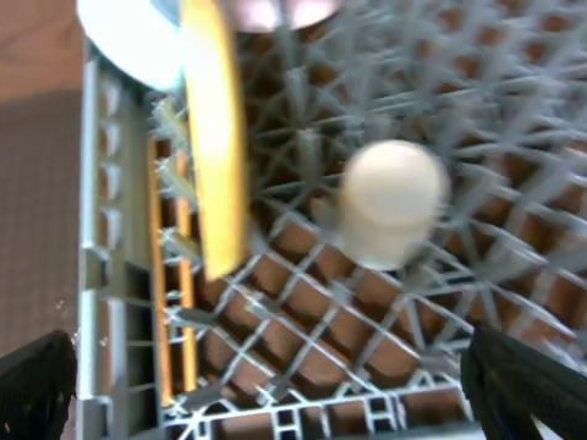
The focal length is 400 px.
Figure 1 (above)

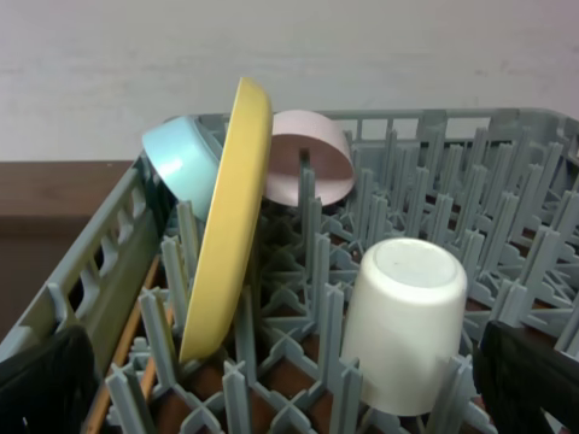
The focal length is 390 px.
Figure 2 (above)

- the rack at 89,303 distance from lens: 25 cm
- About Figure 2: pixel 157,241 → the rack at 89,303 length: 14 cm
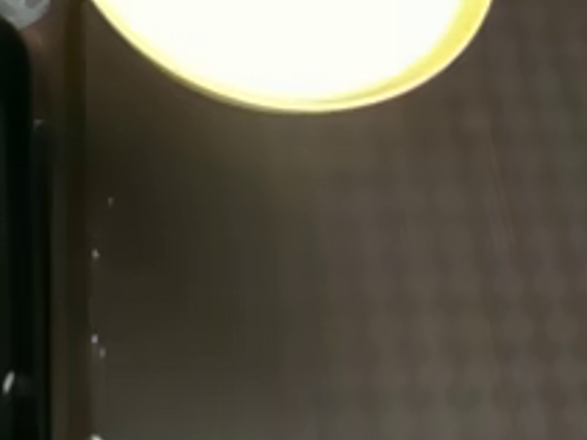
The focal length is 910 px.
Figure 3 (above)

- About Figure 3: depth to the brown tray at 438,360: 35 cm
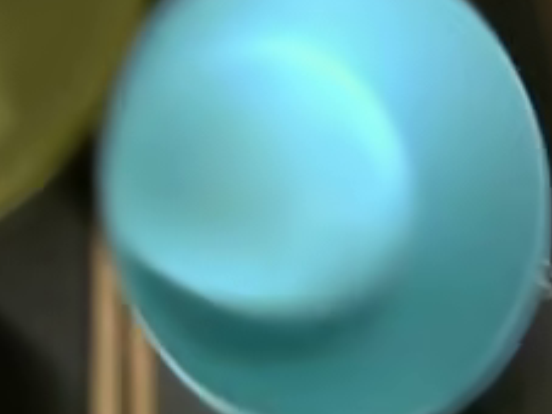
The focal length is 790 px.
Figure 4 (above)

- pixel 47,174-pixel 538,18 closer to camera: pixel 47,174
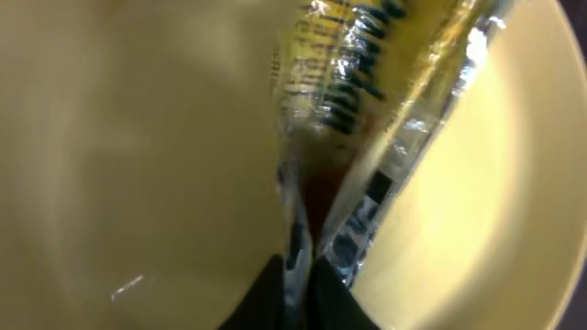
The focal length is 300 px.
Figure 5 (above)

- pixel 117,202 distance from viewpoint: 10 cm
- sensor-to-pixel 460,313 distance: 10 cm
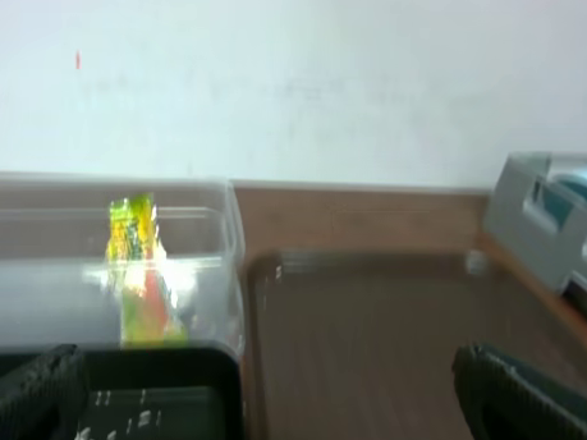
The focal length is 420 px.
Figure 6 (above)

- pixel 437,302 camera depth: 43 cm
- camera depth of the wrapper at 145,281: 34 cm
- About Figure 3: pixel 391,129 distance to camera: 38 cm
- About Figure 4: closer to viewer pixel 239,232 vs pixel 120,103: pixel 120,103
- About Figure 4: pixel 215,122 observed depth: 23 cm
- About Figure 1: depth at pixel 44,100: 42 cm
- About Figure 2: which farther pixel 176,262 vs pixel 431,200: pixel 431,200
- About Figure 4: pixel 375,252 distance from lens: 24 cm
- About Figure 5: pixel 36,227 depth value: 10 cm
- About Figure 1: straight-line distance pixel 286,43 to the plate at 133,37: 16 cm
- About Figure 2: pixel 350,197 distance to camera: 44 cm
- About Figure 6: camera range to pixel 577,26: 58 cm
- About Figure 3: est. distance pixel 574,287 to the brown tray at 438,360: 7 cm
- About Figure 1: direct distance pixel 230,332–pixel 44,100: 33 cm
